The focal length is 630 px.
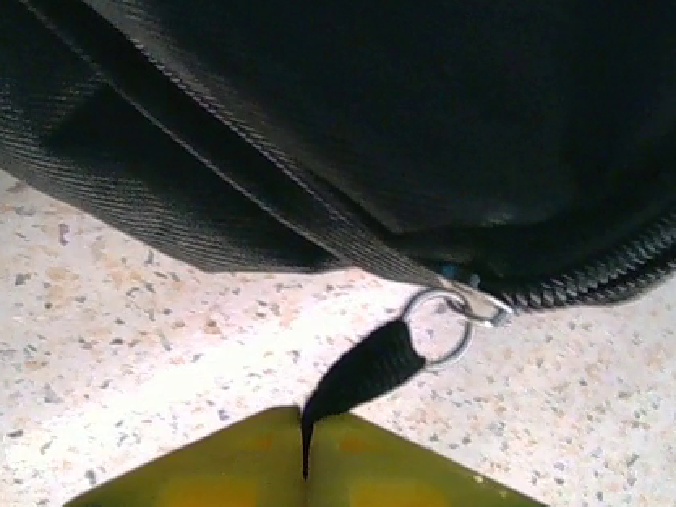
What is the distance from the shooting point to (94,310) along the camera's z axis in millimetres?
145

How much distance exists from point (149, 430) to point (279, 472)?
0.318ft

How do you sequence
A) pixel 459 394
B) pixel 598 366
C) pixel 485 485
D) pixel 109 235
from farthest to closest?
1. pixel 598 366
2. pixel 459 394
3. pixel 109 235
4. pixel 485 485

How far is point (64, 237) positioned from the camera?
0.453 ft

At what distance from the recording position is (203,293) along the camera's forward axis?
155 mm

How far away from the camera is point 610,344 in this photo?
22.0 cm

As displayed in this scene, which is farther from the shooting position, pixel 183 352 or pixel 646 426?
pixel 646 426

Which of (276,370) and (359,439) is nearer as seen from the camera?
(359,439)

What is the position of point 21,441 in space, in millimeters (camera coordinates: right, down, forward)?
(-74, 44, 146)

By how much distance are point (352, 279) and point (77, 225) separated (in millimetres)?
72

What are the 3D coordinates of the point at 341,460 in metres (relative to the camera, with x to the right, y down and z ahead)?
(0.000, 0.024, 0.076)

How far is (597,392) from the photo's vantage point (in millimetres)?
223

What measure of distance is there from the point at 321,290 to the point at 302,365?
0.021 m

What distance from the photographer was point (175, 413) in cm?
16.0

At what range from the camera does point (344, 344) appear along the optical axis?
6.93 inches

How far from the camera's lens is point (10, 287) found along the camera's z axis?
0.446 feet

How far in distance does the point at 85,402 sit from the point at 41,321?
23 millimetres

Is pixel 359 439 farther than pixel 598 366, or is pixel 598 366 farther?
pixel 598 366

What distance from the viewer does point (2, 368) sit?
13.9 centimetres

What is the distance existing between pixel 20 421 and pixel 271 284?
0.221ft

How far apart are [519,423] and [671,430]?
74mm

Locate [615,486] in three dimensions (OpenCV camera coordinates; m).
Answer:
(0.100, 0.084, 0.239)

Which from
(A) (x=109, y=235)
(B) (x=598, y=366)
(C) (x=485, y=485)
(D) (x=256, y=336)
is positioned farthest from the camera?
(B) (x=598, y=366)
